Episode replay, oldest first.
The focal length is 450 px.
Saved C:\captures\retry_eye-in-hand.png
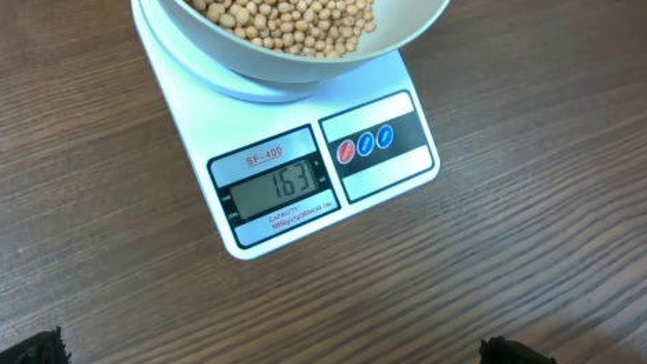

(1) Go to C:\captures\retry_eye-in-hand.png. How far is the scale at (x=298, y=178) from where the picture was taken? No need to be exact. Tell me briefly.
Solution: Maybe 11 inches.
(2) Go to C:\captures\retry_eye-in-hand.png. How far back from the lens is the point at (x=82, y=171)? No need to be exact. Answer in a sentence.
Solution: That's 10 inches.
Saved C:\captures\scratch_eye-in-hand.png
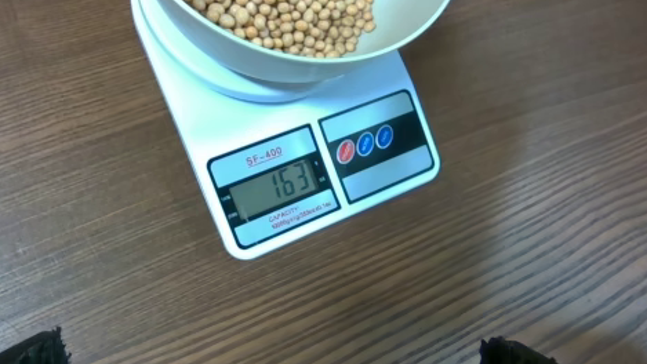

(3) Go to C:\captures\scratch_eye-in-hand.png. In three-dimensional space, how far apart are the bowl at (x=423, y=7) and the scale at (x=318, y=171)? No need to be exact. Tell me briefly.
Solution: Roughly 4 inches.
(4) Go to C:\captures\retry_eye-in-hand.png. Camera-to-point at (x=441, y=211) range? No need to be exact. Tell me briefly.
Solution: Roughly 12 inches from the viewpoint.
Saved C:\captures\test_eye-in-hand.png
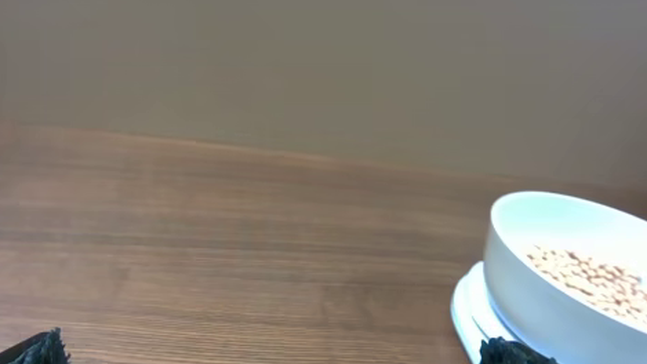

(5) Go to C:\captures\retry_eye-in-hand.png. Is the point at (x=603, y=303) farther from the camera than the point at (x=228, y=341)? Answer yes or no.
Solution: yes
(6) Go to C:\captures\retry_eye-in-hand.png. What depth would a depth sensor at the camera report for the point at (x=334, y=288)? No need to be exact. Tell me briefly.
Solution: About 11 inches from the camera.
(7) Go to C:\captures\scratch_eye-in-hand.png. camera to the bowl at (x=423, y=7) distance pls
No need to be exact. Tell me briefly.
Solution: Somewhere near 9 inches.
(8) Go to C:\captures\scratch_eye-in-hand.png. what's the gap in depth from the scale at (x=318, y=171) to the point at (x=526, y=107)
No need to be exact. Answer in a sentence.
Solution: The point at (x=526, y=107) sits 3 inches further back.
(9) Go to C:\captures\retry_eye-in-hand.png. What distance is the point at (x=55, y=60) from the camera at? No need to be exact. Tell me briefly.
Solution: About 10 inches from the camera.
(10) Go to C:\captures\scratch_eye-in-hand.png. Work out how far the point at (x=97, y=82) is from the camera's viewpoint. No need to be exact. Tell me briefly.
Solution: 10 inches.
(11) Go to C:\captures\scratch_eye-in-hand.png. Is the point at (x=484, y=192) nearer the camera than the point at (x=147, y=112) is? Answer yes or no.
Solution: no
